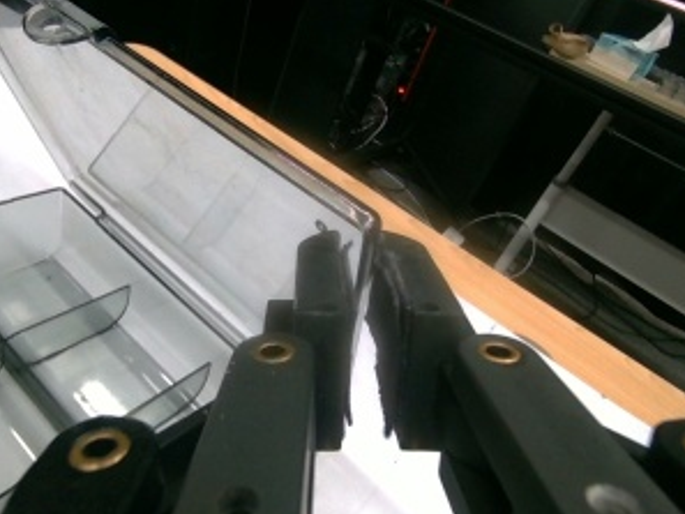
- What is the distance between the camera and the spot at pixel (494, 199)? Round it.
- 168 centimeters from the camera.
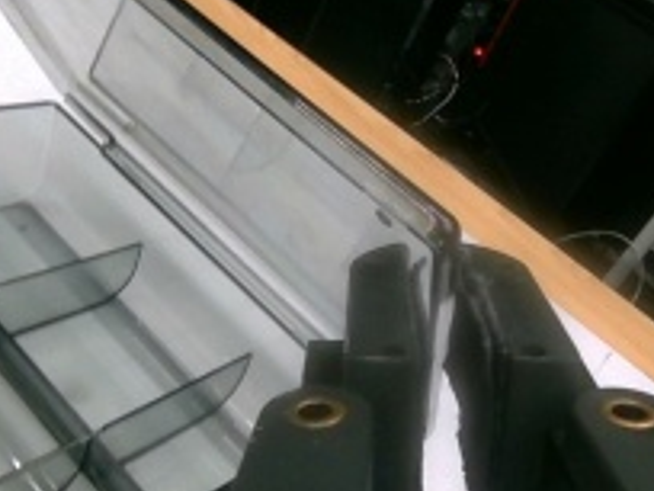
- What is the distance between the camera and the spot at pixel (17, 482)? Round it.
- 18 centimeters from the camera.
